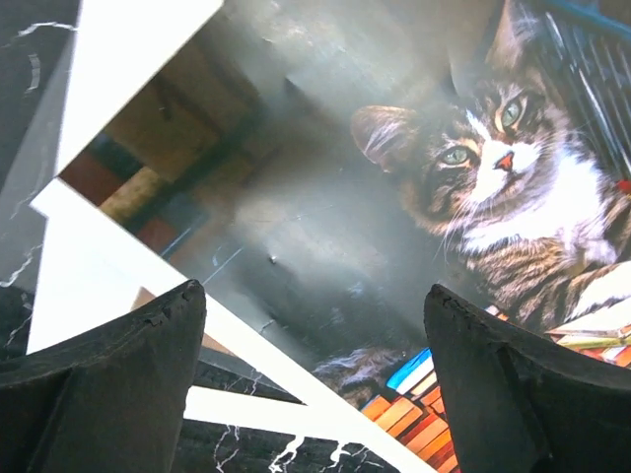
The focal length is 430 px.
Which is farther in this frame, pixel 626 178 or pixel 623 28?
pixel 626 178

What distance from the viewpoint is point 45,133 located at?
18.3 centimetres

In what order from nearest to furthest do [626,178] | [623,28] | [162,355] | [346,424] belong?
[162,355] → [623,28] → [626,178] → [346,424]

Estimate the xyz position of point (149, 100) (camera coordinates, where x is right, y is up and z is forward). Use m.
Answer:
(-0.071, 0.058, 0.183)

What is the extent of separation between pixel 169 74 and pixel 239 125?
0.035m

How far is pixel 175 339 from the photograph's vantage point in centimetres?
12.2

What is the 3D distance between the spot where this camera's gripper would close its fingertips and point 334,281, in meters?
0.085

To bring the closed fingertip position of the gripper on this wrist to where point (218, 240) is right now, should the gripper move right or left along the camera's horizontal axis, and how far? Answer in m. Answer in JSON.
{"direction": "left", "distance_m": 0.048}

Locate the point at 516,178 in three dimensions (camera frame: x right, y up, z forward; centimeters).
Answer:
(10.8, 3.1, 22.7)

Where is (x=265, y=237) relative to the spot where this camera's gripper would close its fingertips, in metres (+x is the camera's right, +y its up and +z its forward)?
(-0.025, 0.018, 0.068)

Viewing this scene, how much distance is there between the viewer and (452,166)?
21.8 centimetres

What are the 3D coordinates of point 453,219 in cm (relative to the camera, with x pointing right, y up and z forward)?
(7.5, 0.9, 23.1)

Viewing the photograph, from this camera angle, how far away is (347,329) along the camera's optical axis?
0.248m

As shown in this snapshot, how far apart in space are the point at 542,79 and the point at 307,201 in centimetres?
13.1

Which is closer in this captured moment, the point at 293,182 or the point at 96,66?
the point at 96,66

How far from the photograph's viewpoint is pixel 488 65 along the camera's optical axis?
20.1cm

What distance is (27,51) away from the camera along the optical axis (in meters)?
0.170

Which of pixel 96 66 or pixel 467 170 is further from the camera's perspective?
pixel 467 170

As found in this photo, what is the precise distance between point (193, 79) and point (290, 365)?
162 mm

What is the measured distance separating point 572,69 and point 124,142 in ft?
0.709

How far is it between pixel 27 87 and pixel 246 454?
0.790 ft

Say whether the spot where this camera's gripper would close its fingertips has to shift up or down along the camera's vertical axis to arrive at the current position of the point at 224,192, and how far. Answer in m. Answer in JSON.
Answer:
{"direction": "up", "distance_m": 0.040}

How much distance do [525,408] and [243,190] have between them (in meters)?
0.157

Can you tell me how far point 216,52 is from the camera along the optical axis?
0.180m

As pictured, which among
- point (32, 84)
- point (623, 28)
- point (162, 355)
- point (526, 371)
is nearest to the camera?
point (526, 371)

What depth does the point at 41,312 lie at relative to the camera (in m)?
0.214

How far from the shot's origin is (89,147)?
0.186 metres
